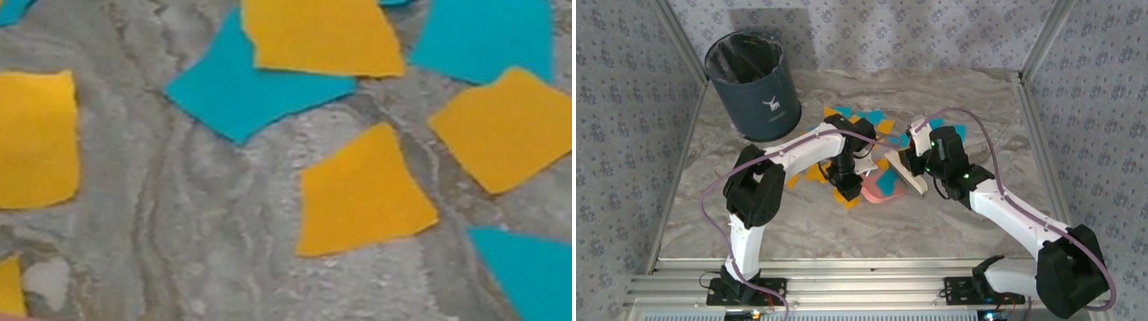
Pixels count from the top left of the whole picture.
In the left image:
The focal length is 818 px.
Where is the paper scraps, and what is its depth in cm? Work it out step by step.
Location: (324, 21)
Edges: (245, 20), (389, 20)
Apparent span = 389 - 245 = 144 px
Actual span ~ 6.2 cm
Depth = focal length * actual span / apparent span = 818 * 6.2 / 144 = 35.2 cm
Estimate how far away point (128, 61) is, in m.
0.349
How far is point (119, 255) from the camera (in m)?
0.299
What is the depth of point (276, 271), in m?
0.292
